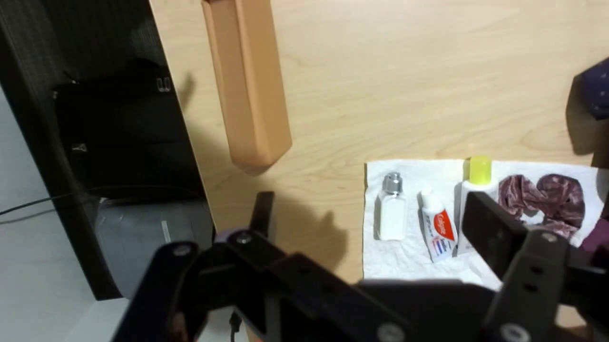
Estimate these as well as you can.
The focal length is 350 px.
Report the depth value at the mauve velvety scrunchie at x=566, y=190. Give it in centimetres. Looks like 38.6 centimetres.
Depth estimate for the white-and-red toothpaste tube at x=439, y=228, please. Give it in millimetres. Somewhere near 408 millimetres.
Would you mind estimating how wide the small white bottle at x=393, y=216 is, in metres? 0.031 metres or so.
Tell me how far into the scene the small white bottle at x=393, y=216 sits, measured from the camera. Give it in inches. Depth: 16.5 inches.
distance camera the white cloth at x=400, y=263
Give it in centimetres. Approximately 44.1 centimetres.
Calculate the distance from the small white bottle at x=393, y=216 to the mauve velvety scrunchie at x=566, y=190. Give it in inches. Roughly 7.4 inches.
